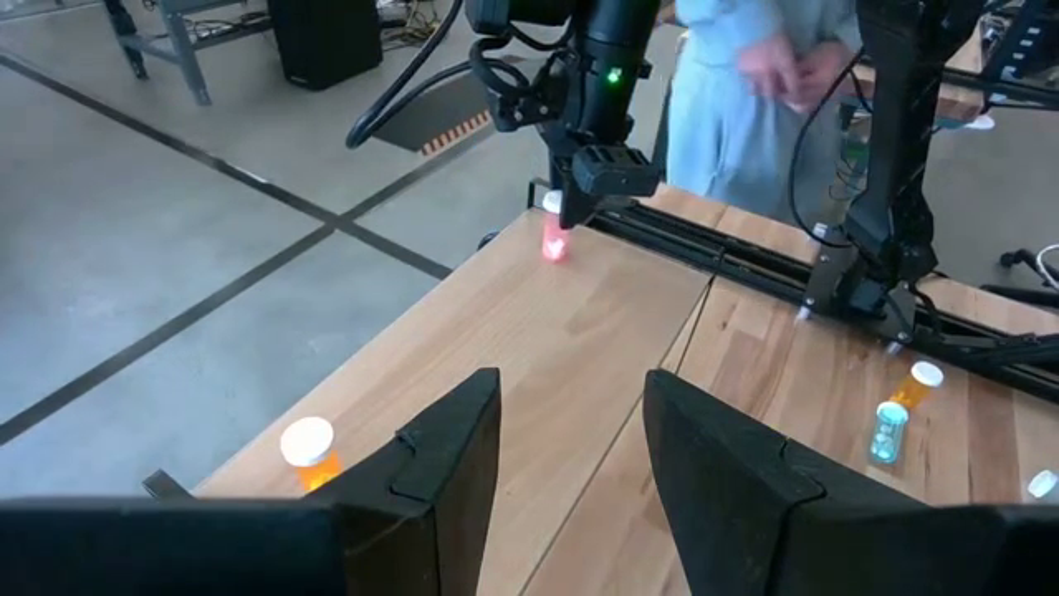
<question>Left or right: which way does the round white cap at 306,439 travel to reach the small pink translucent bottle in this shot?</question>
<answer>right</answer>
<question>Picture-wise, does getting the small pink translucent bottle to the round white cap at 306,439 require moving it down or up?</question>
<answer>down</answer>
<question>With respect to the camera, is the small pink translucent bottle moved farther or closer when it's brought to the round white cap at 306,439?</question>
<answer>closer</answer>
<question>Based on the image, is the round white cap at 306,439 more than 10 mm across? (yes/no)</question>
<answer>Yes.</answer>
